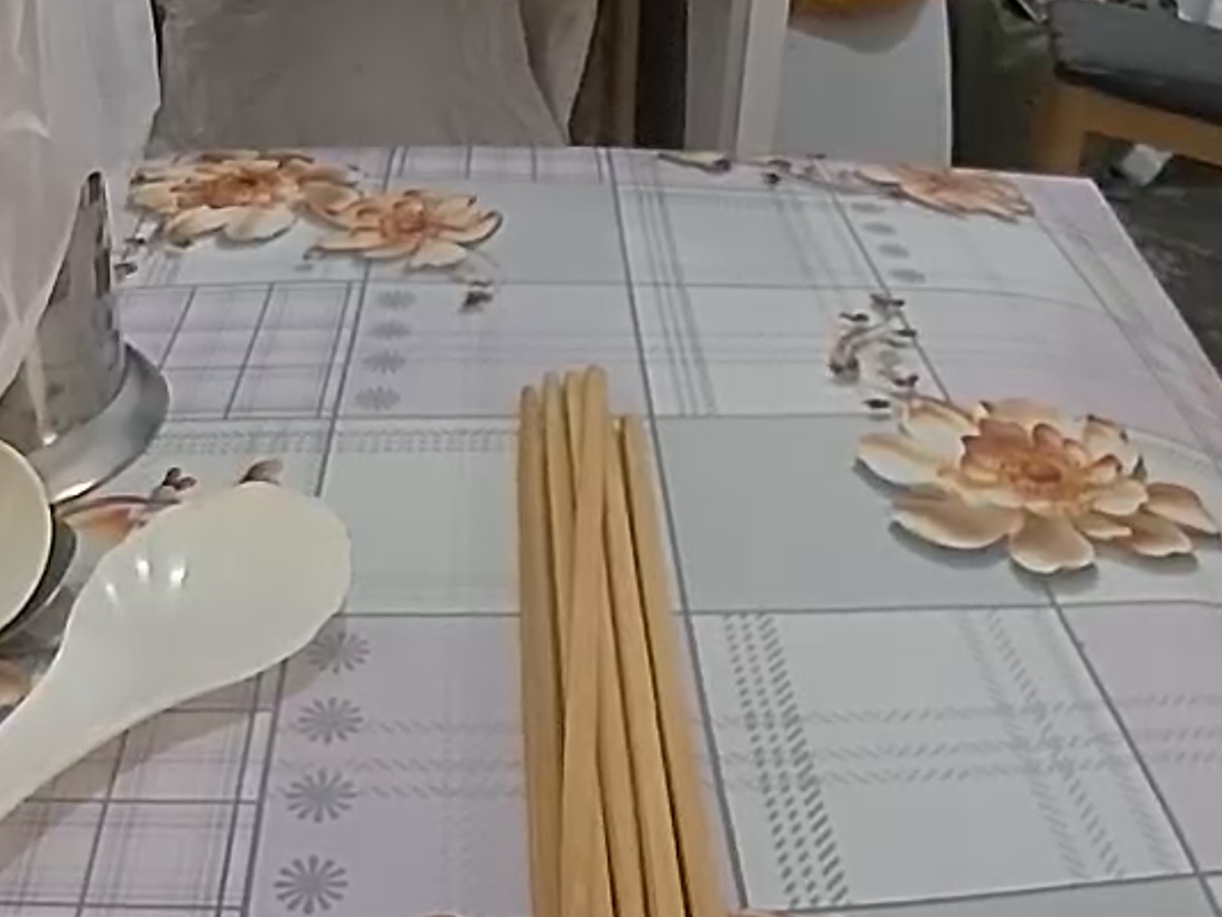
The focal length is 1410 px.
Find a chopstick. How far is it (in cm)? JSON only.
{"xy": [620, 833], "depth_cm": 27.8}
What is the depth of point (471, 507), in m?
0.378
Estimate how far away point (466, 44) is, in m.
1.502
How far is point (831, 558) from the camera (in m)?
0.372
